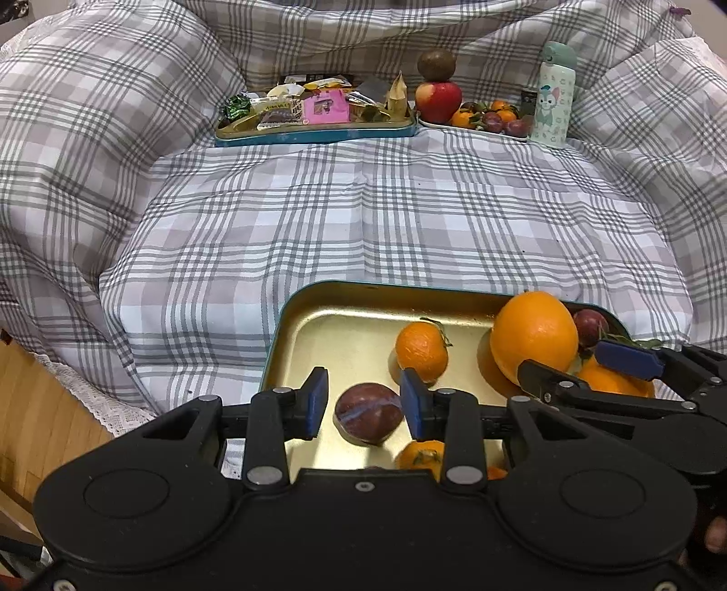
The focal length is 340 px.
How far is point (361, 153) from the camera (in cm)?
41.0
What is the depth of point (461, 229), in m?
0.326
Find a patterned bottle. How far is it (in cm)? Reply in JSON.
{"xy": [552, 98], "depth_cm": 42.0}
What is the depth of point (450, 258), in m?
0.298
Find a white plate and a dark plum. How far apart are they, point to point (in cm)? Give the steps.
White plate: pixel (518, 139), depth ≈ 45.6 cm
Dark plum: pixel (369, 418), depth ≈ 19.5 cm
Offset in the image plane ≈ 39.9 cm
Depth offset = 45.6 - 19.5 = 26.1 cm
Straight-line distance = √(offset in the image plane² + depth offset²) = √(39.9² + 26.1²) = 47.7 cm
